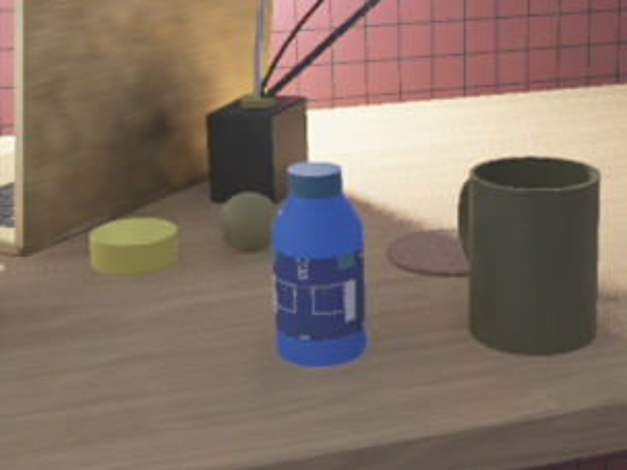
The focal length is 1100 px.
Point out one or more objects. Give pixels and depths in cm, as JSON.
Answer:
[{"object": "laptop", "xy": [118, 92], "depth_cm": 83.4}, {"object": "bottle", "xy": [319, 270], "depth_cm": 59.1}, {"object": "cylinder", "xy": [133, 247], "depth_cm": 74.9}]

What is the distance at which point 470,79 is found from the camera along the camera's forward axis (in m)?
1.266

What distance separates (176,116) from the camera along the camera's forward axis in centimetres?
90.6

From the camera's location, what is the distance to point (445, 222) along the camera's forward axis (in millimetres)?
837

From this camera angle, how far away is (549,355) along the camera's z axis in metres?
0.610

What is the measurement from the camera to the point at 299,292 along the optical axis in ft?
1.961

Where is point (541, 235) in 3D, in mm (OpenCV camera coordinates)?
(122, 0, 587)

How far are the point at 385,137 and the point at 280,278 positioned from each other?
519 millimetres

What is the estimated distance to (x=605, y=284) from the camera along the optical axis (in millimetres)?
705

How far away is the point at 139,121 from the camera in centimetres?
86.5

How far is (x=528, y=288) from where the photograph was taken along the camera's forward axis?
1.962ft

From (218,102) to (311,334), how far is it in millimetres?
397

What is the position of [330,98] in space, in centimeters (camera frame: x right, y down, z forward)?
(1.9, -15.4, 123.2)
